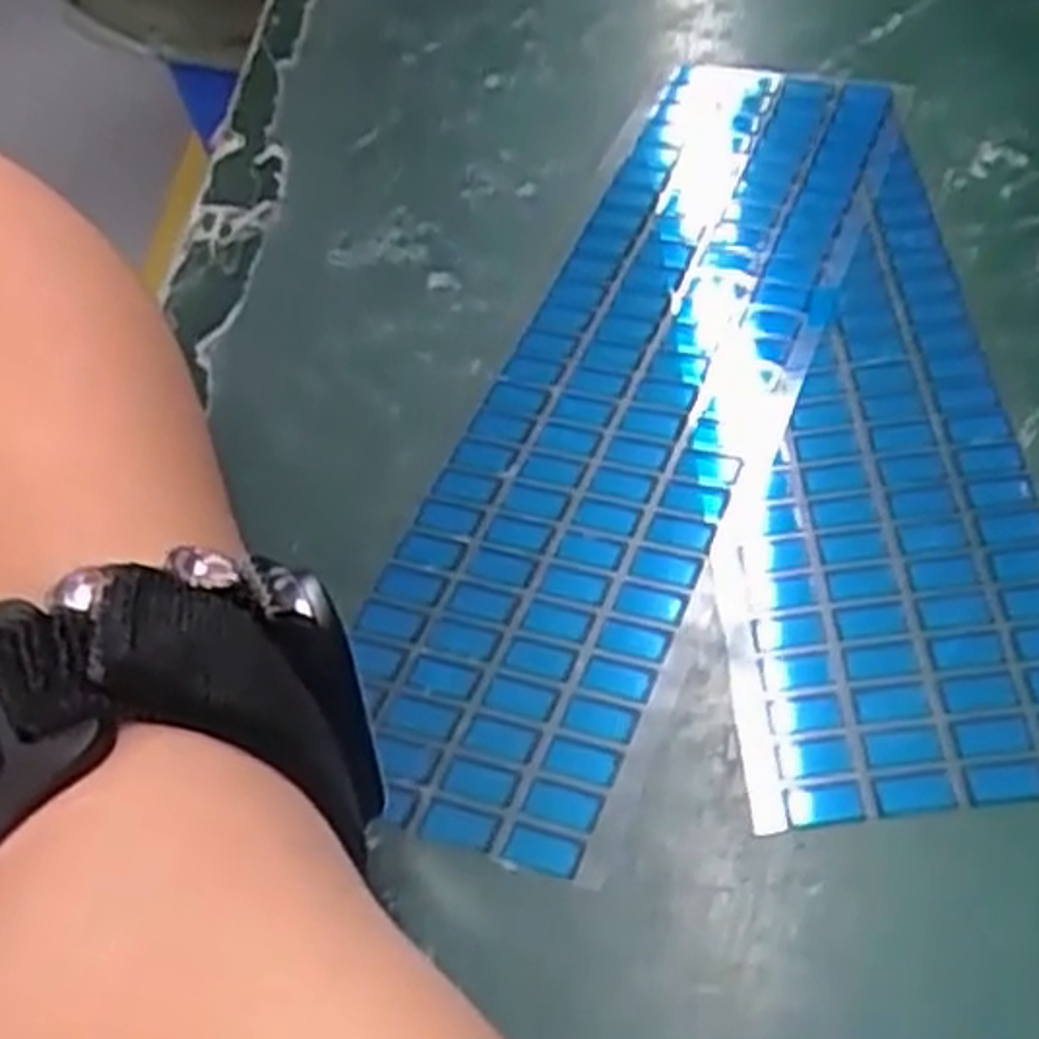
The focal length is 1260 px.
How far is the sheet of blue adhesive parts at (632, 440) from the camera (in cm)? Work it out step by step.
Edges: (744, 75), (430, 839)
Physical span ≈ 19.0 cm
Span in pixels = √((744 − 430)² + (839 − 75)²) = 826 px
Distance from the camera = focal length × physical span ÷ span in pixels = 1260 × 19.0 ÷ 826 = 29.0 cm
